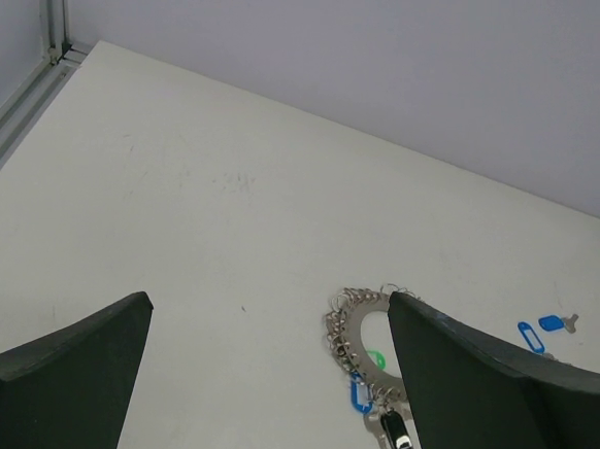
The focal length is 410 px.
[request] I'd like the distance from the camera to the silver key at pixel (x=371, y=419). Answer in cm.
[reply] 41.1cm
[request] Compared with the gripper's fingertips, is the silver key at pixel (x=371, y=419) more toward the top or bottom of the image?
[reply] Bottom
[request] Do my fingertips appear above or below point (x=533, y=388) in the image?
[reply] Above
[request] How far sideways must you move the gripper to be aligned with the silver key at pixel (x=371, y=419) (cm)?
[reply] Right: 10.3cm
